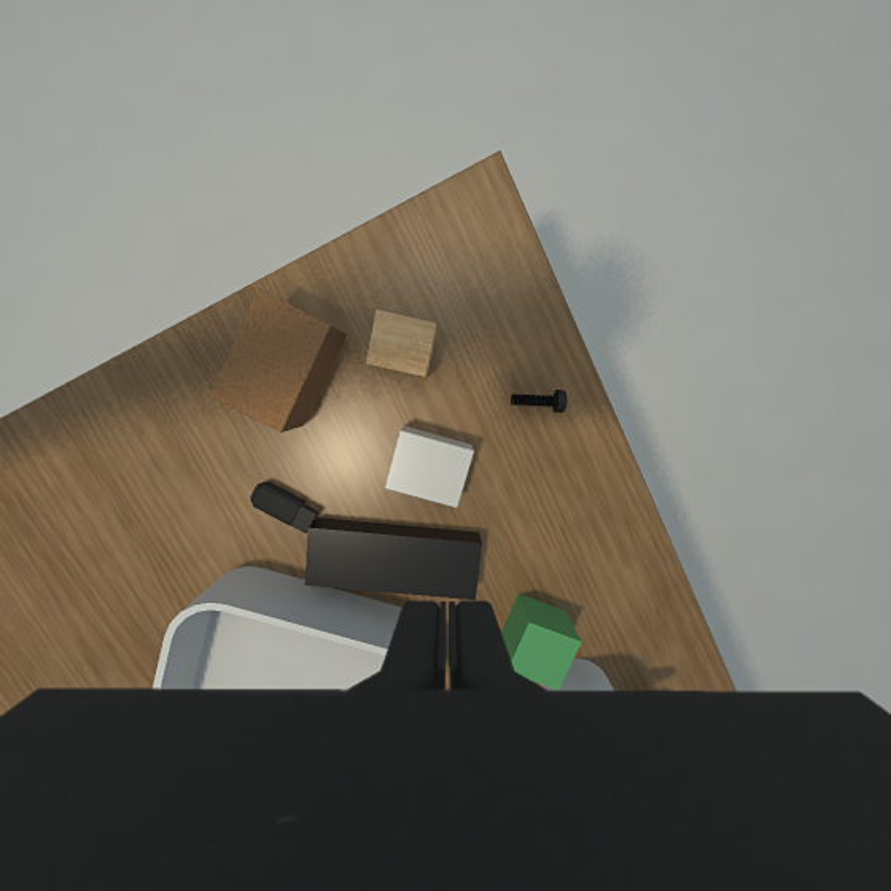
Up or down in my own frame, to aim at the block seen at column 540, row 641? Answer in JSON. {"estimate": "down"}
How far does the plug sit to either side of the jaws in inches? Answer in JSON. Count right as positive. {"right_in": -5.5}
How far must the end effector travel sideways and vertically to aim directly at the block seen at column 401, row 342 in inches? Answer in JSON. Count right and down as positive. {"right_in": -1.4, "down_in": -3.7}
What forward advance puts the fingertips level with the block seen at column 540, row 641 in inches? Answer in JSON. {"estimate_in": 8.5}
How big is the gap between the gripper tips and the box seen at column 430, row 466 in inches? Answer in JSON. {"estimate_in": 8.9}
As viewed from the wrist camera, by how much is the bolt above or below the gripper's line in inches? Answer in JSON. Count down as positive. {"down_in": -2.0}
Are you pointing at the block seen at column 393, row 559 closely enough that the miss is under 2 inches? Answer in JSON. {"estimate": false}
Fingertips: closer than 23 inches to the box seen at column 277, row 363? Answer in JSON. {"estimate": true}
